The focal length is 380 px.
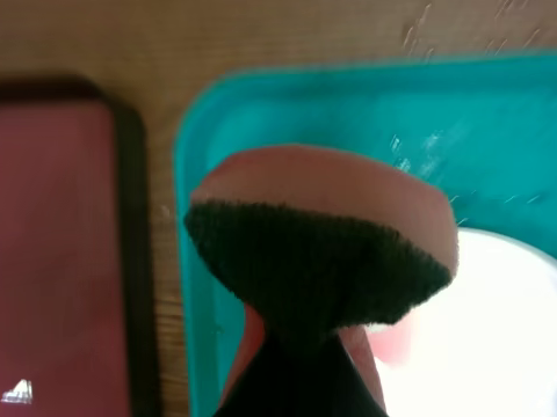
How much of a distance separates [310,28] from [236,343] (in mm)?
194

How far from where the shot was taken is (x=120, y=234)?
0.243 m

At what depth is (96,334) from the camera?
0.255 meters

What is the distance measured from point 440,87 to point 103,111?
7.77 inches

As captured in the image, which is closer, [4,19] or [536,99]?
[536,99]

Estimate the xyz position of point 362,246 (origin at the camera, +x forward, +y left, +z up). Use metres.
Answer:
(0.078, -0.018, -0.008)

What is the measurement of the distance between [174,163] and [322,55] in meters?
0.108

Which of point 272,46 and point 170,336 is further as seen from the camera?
point 170,336

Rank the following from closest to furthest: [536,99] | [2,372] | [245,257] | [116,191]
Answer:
1. [245,257]
2. [536,99]
3. [116,191]
4. [2,372]

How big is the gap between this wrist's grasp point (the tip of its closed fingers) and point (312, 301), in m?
0.021

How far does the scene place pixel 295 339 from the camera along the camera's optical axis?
8.0cm

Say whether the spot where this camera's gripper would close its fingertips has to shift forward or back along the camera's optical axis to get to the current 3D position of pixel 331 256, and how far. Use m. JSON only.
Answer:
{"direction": "back", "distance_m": 0.017}

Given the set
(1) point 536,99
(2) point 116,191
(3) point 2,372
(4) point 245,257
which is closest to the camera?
(4) point 245,257

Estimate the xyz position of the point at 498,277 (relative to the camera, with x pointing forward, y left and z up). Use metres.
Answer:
(0.201, -0.122, -0.038)

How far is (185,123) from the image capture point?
8.58 inches

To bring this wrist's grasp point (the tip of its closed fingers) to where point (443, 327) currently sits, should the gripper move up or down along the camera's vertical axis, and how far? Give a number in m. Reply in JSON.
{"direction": "down", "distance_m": 0.034}

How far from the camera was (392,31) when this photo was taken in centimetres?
20.3

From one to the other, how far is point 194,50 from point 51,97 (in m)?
0.096

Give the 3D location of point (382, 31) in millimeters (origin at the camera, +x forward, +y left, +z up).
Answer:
(204, -57, 98)

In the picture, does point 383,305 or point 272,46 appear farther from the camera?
point 272,46

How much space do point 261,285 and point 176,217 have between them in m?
0.167

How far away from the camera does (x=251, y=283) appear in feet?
0.268

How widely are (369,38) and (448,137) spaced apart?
70 millimetres

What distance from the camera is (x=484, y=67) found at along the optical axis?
18.6cm

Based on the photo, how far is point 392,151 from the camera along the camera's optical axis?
8.16 inches

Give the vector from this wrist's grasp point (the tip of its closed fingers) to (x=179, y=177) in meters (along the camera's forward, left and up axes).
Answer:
(0.123, 0.061, 0.051)

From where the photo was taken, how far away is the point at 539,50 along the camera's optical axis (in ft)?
0.622
